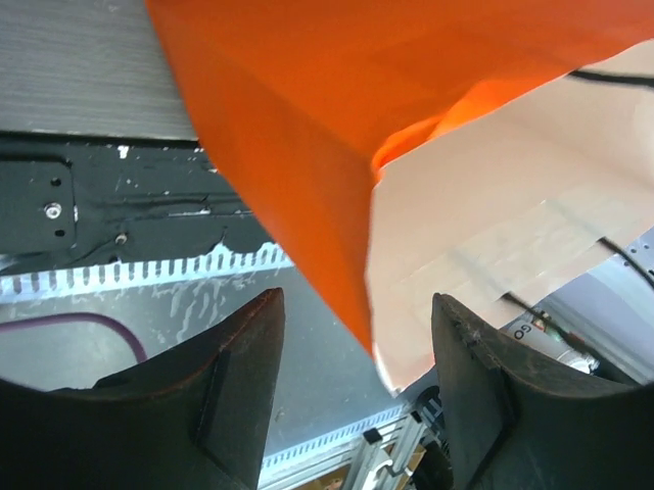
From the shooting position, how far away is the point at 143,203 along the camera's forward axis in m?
0.362

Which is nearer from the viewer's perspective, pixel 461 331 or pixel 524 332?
pixel 461 331

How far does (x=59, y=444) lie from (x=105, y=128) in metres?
0.320

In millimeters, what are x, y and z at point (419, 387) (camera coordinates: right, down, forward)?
(169, 258, 785)

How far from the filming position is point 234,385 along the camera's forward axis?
92 millimetres

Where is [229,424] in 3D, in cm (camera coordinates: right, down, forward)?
(-1.9, 3.5, 8.8)

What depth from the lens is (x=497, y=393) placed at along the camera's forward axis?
73mm

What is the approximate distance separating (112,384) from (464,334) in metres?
0.071

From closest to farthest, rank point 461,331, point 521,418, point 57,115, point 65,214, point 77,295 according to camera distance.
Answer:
1. point 521,418
2. point 461,331
3. point 57,115
4. point 65,214
5. point 77,295

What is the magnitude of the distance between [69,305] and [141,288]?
5.4 cm

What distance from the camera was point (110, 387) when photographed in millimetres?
71

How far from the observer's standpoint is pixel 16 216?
1.043 ft

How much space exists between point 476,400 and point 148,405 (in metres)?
0.061

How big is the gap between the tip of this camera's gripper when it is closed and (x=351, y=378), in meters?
0.540

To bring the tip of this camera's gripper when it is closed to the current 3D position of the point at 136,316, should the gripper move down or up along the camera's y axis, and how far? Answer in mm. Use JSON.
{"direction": "down", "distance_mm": 47}

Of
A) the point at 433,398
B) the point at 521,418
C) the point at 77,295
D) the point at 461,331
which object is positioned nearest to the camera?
the point at 521,418

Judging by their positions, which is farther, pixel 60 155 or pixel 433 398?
pixel 433 398

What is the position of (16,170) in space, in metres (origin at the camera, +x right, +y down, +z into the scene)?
(-0.202, -0.048, 0.304)

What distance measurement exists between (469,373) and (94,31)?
1.017ft

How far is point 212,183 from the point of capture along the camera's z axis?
382 mm

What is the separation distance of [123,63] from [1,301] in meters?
0.200

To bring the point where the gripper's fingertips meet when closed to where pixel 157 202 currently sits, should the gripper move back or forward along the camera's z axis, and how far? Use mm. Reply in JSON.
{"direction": "forward", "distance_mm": 218}

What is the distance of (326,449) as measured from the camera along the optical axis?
29.10 inches

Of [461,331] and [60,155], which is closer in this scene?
[461,331]

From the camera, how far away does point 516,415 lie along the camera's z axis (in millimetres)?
64

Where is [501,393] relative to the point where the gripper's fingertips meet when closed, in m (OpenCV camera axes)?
(0.019, 0.006, -0.078)

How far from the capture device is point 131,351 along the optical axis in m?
0.431
